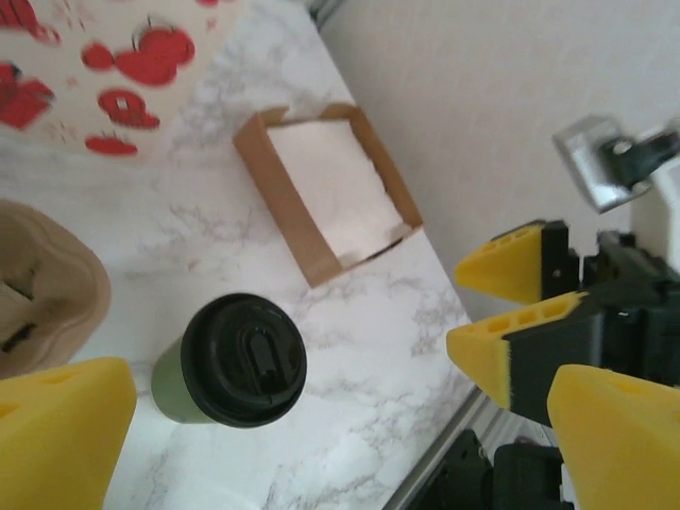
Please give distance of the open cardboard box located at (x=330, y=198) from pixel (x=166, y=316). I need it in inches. About 9.9 inches
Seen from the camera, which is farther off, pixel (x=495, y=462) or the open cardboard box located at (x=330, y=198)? The open cardboard box located at (x=330, y=198)
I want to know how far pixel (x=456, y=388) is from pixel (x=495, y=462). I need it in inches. About 6.3 inches
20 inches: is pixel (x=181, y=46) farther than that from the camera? Nope
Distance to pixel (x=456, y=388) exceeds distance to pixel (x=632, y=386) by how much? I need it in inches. About 20.4 inches
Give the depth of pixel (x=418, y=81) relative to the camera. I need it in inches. About 28.4 inches
